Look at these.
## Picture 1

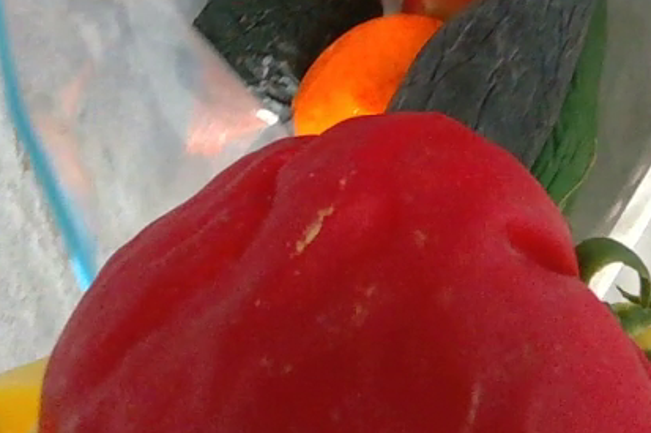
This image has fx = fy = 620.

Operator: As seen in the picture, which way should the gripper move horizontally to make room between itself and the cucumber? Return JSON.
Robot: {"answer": "left"}
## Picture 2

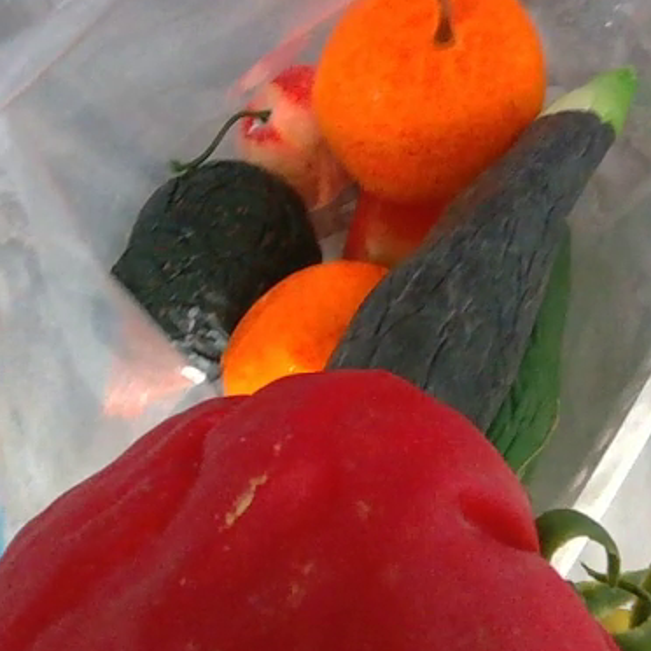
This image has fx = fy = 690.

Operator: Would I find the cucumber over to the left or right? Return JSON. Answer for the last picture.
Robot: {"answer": "right"}
